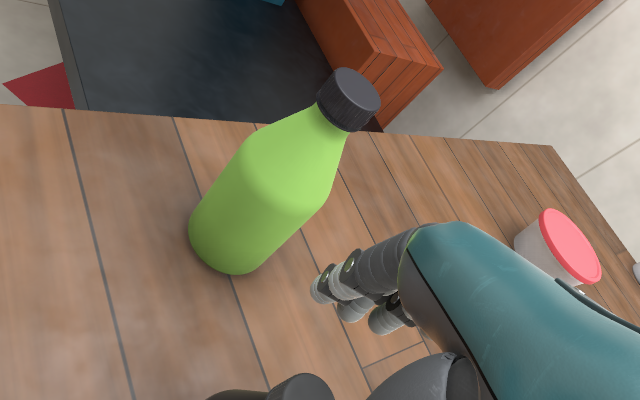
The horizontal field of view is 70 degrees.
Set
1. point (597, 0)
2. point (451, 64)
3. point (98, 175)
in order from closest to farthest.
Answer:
1. point (98, 175)
2. point (597, 0)
3. point (451, 64)

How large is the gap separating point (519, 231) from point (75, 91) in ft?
2.297

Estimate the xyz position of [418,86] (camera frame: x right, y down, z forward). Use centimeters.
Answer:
(26.3, -30.3, 122.1)

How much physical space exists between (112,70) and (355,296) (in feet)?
2.175

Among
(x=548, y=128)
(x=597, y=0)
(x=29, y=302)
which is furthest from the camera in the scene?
(x=548, y=128)

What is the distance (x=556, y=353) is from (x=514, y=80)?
140.4 centimetres

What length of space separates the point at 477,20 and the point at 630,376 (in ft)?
4.652

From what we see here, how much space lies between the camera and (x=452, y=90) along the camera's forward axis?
1.473m

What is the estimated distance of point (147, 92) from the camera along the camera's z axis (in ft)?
2.373

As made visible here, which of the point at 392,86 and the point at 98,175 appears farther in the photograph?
the point at 392,86

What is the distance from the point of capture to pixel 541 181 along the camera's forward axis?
0.862 meters

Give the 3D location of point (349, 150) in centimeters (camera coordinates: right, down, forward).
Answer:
(3.6, -6.0, 55.3)

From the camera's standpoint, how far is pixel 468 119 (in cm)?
143.7

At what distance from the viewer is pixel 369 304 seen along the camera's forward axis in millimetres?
216

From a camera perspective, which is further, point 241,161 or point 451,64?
point 451,64

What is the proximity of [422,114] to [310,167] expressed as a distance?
1.355m

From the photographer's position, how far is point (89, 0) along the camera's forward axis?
76.3 cm

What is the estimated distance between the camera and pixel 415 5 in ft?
5.114

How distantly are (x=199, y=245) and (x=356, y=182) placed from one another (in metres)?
0.231

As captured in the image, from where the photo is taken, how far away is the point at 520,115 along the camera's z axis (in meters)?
1.318

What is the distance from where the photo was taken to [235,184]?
301 mm

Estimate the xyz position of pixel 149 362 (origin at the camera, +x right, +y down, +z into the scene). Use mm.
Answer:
(-109, 104, 292)

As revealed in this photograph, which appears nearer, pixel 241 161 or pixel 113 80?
pixel 241 161
